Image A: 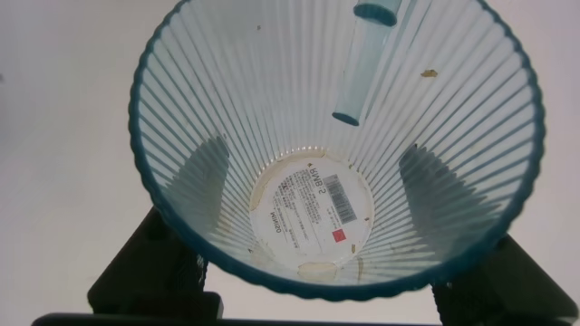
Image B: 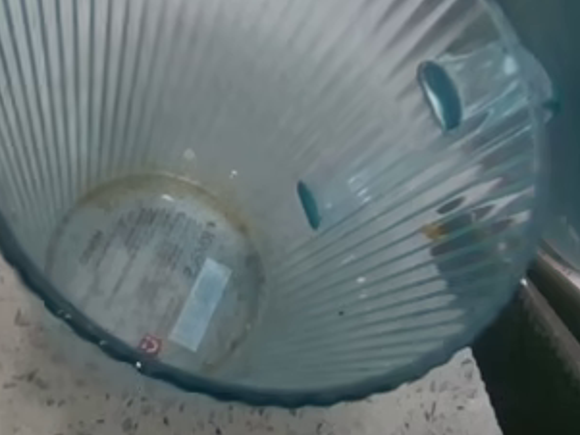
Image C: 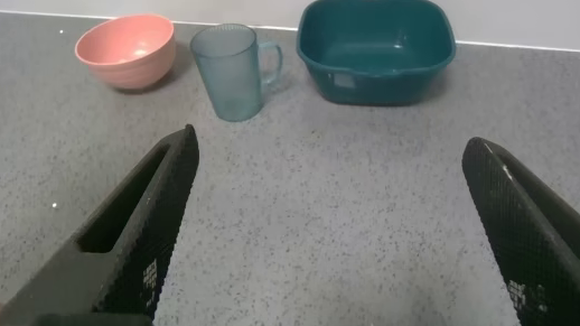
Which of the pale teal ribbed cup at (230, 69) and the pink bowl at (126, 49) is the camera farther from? the pink bowl
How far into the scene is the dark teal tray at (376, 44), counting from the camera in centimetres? about 60.0 centimeters
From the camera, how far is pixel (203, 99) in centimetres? about 56.0 centimeters
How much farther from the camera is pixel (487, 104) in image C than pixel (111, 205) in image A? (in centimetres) 22.3 centimeters
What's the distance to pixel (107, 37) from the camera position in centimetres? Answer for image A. about 23.0 centimeters
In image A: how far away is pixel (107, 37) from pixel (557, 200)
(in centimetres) about 39.8 centimeters
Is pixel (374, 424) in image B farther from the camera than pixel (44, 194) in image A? no
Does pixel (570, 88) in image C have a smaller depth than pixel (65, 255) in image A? no
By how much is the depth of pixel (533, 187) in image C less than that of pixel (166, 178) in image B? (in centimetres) 9.5 centimeters
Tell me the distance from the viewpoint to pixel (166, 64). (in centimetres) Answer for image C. about 56.3 centimeters
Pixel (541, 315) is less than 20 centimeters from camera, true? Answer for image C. yes
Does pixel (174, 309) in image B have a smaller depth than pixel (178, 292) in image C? yes
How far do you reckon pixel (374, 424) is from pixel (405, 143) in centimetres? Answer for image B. about 9.8 centimeters
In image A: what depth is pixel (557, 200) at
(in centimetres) about 25.2 centimeters
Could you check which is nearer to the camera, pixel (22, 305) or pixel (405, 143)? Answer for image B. pixel (405, 143)
